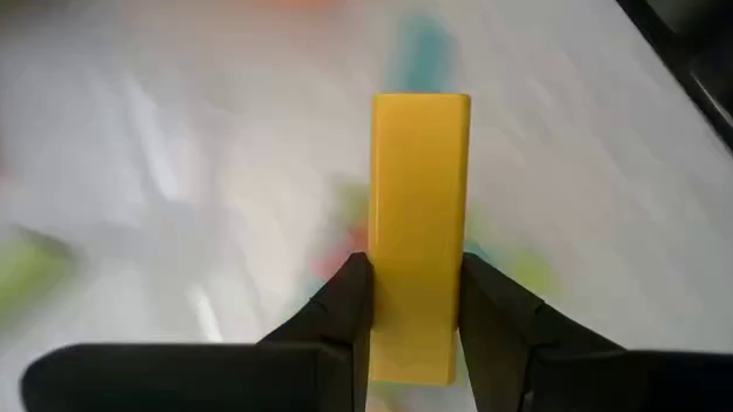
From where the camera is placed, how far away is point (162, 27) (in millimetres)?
264

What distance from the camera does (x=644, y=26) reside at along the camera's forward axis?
0.903 feet

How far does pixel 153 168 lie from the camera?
227 millimetres

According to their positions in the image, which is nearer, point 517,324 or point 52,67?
point 517,324

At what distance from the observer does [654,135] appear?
0.808 feet

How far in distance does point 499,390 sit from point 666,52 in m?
0.308

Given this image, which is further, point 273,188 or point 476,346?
point 273,188

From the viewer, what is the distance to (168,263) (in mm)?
209

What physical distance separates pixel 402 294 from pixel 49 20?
1.058 feet

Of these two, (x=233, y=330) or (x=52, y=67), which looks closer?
(x=233, y=330)

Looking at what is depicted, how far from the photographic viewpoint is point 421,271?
8.7 centimetres

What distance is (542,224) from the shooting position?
0.731 ft

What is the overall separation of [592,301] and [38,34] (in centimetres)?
39.1

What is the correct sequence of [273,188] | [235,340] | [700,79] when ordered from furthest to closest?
[700,79]
[273,188]
[235,340]

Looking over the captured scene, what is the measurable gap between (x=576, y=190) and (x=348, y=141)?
0.469ft

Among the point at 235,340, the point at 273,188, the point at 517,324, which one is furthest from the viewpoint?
the point at 273,188

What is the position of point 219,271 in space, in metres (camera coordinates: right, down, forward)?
(-0.081, 0.036, 0.208)

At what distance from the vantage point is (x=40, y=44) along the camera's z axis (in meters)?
0.256

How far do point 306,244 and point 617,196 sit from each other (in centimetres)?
19.1

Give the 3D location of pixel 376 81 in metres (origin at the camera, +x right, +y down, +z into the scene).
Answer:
(0.006, -0.082, 0.253)

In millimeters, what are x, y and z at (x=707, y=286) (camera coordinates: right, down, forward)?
(196, 47, 214)

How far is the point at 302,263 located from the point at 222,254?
0.147 ft

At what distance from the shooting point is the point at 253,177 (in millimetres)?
227
